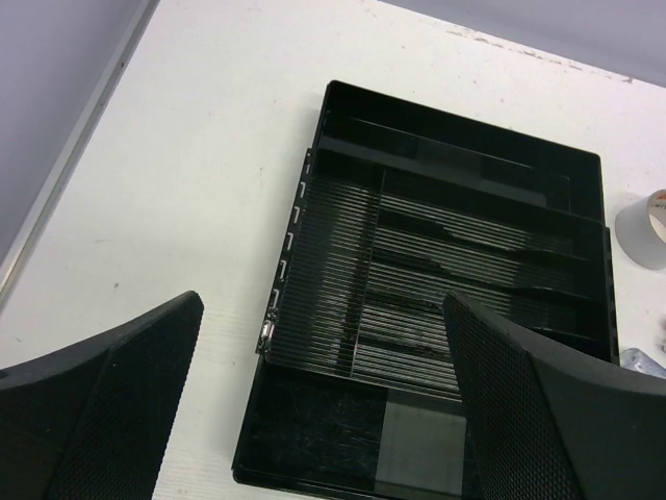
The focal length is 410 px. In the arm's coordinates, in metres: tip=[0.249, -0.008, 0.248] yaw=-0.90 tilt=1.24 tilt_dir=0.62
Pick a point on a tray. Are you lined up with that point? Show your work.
Tray: at (458, 129)
Where the gripper would land if lowered vertically: (285, 381)
Offset right in the picture ≈ 0.181 m
Offset up in the picture ≈ 0.276 m
Picture right, in the arm's axes = (cos(yaw), sin(yaw)) = (cos(-0.90), sin(-0.90)) = (0.622, -0.783)
Picture up, in the arm's axes = (-sin(yaw), cos(yaw)) = (0.783, 0.622)
Move = offset right * picture right + offset up * picture up = 0.181 * (0.622, -0.783) + 0.276 * (0.783, 0.622) = (0.329, 0.030) m
Goal = tip + move = (0.249, -0.008) + (0.329, 0.030) = (0.578, 0.022) m
Distance to move = sqrt(0.329^2 + 0.030^2) = 0.330 m
Lined up (within 0.02 m)? 0.330 >= 0.02, so no
